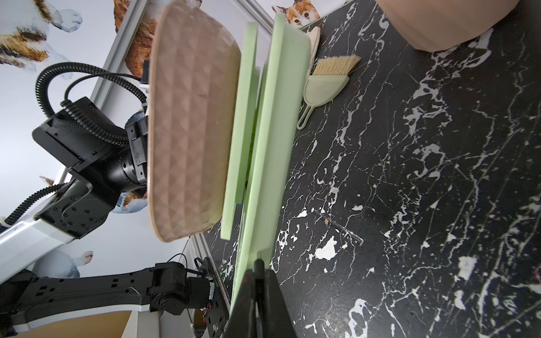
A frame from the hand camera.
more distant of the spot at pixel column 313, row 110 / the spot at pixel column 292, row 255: The spot at pixel column 313, row 110.
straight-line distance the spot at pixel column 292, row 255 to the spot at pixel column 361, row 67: 34.1 centimeters.
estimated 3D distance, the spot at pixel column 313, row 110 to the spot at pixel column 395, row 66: 15.7 centimeters.
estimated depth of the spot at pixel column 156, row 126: 9.2 centimeters.
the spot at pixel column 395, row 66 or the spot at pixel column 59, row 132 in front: The spot at pixel column 59, row 132.
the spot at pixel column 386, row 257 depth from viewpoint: 22.1 centimeters.
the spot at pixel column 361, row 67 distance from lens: 34.9 centimeters.
